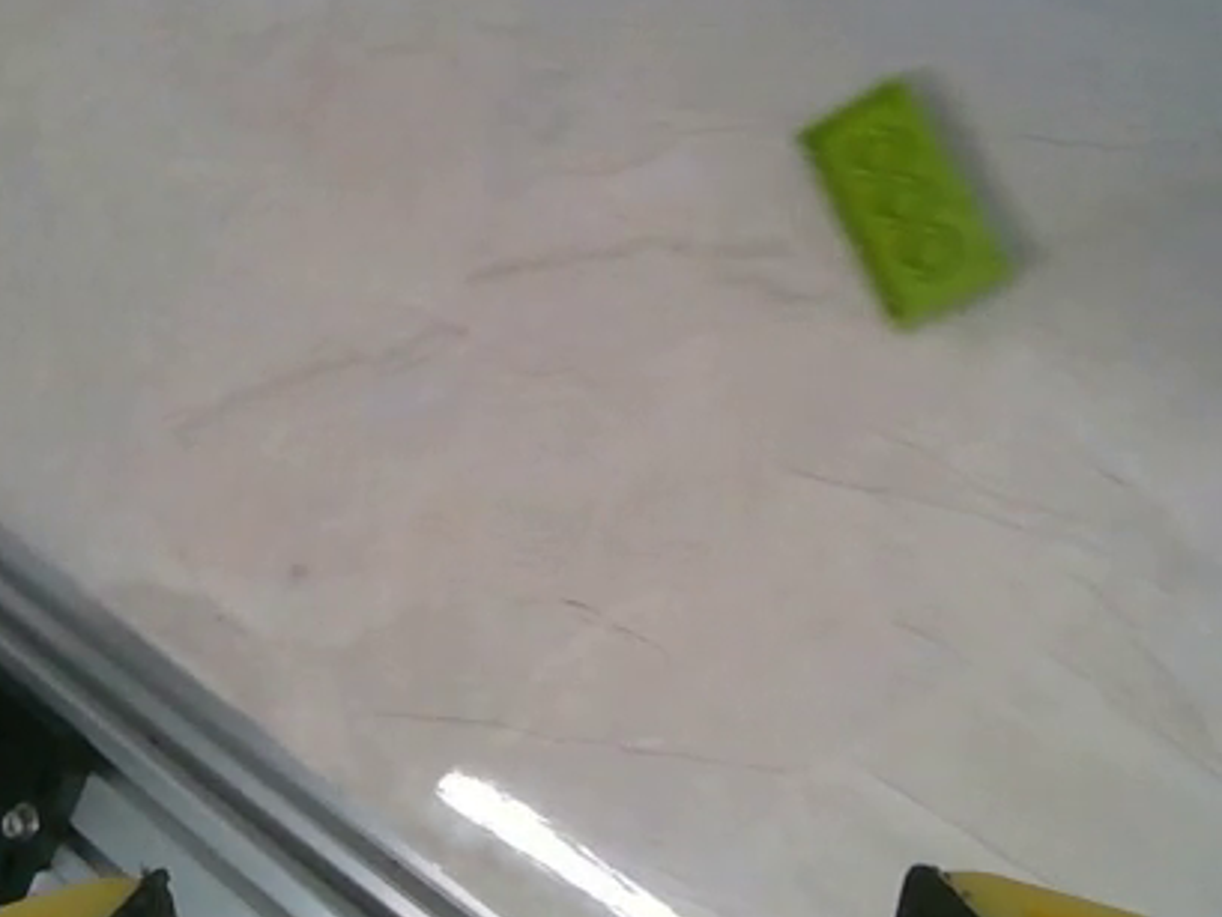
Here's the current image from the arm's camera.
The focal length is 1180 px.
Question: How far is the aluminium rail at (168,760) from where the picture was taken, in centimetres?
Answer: Maybe 41.7 cm.

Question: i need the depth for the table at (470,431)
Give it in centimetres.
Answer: Around 37.4 cm.

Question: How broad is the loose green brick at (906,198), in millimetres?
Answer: 31 mm, roughly.

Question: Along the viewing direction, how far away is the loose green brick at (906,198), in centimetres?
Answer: Estimated at 31.0 cm.

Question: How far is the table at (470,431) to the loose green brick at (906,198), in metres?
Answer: It's about 0.146 m.

